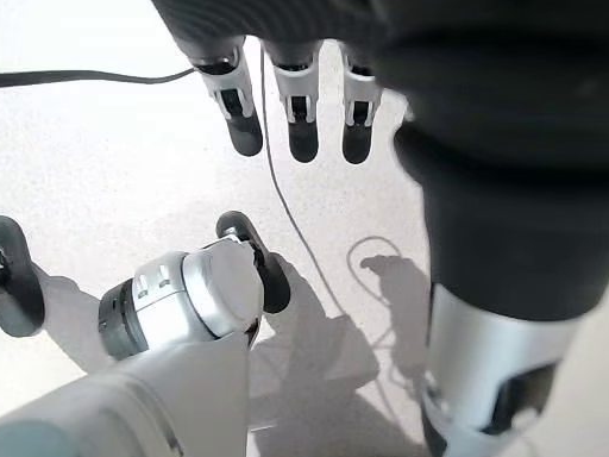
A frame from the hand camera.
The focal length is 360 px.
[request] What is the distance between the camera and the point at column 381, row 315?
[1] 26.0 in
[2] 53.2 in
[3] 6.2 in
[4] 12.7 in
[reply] 1
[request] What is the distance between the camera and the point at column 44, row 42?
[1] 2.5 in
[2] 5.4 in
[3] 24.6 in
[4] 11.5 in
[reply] 3
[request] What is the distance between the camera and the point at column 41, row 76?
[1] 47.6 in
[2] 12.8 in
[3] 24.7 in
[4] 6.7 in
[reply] 3
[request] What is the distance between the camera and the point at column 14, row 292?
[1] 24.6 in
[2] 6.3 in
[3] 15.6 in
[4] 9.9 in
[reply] 1
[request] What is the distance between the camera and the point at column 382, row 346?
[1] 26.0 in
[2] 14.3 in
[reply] 1
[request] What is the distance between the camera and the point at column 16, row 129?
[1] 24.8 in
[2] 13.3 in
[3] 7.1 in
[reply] 1
